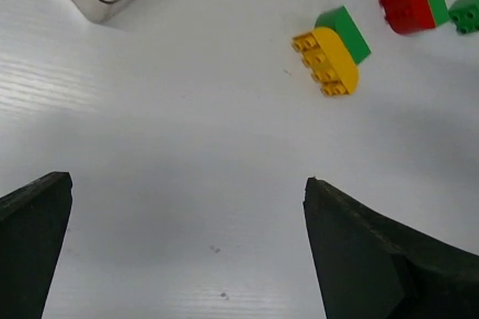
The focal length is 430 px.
<question>Of the green lego located at column 474, row 13 or the yellow brick located at column 323, row 50, which one would someone be wrong to call the one on the right in this photo?</question>
<answer>The yellow brick.</answer>
<question>Pushing it toward the image centre, which direction does the green lego located at column 474, row 13 go: right or left?</question>
<answer>Left.</answer>
<question>From the camera's view, which side of the gripper is the yellow brick located at column 323, row 50 on, left or right?</question>
<answer>Right.</answer>
